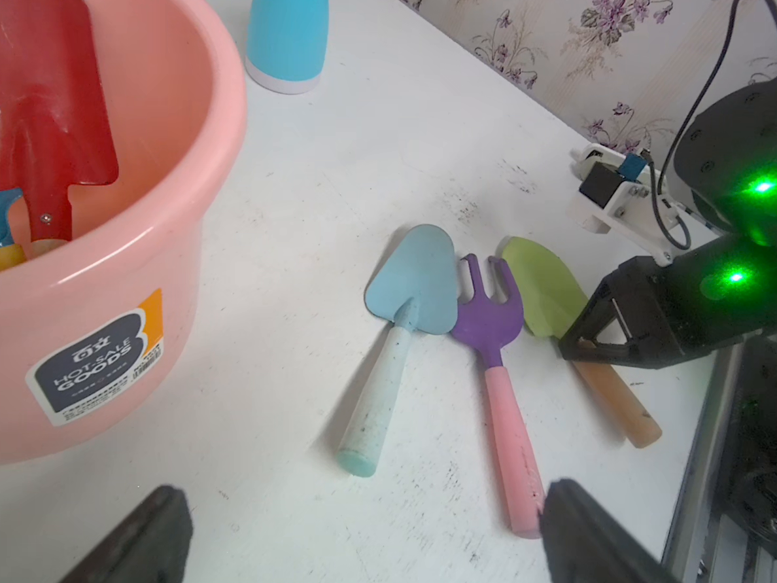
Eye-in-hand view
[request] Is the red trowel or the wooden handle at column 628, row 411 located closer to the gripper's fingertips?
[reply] red trowel
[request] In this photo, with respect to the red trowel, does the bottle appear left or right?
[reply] right
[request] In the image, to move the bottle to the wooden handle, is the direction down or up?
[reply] down
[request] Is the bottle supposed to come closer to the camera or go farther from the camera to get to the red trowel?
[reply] closer
